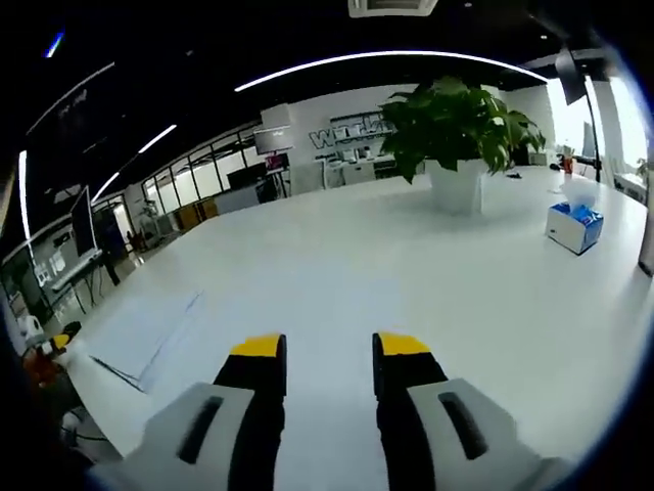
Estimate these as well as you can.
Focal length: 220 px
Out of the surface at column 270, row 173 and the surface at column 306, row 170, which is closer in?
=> The surface at column 306, row 170.
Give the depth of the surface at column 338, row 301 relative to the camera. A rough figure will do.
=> ~11 in.
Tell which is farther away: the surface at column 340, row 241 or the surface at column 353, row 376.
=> The surface at column 340, row 241.
